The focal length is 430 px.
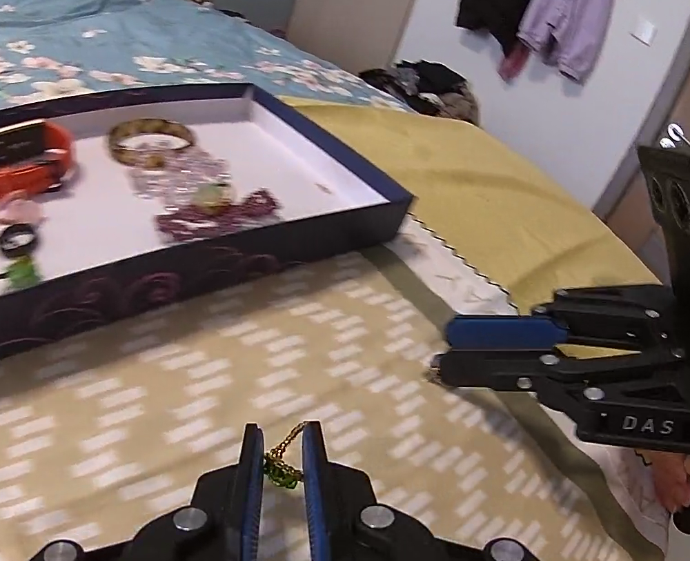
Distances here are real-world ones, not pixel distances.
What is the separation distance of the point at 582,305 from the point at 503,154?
0.375m

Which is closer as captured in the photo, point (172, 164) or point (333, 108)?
point (172, 164)

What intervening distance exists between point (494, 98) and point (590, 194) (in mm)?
556

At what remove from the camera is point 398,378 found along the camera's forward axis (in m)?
0.180

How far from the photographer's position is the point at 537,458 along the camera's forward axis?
0.172m

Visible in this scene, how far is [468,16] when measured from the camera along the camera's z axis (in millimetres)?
1469

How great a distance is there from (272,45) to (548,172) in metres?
1.121

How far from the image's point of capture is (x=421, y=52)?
180.1cm

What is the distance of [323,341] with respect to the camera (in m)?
0.181

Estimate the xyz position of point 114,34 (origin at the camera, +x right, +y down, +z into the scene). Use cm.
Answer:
(-54.7, -65.4, 83.6)

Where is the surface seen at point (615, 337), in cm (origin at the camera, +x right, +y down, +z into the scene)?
(13.2, 2.3, 17.4)

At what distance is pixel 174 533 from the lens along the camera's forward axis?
6.6cm

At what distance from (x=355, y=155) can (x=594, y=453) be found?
0.228m

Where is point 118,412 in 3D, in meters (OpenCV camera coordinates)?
(-0.076, 0.044, 0.124)

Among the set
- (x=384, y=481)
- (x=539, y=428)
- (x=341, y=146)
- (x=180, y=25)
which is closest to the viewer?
(x=384, y=481)

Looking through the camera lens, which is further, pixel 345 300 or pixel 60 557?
pixel 345 300

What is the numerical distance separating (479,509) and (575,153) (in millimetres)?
1624

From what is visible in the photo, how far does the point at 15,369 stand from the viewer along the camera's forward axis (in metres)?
0.117

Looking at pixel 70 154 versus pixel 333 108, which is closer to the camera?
pixel 70 154

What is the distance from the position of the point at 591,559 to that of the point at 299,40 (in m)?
2.773

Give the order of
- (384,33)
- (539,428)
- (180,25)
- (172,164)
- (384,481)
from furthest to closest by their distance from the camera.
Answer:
1. (384,33)
2. (180,25)
3. (172,164)
4. (539,428)
5. (384,481)

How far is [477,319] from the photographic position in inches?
7.59

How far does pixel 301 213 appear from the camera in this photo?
0.815 ft
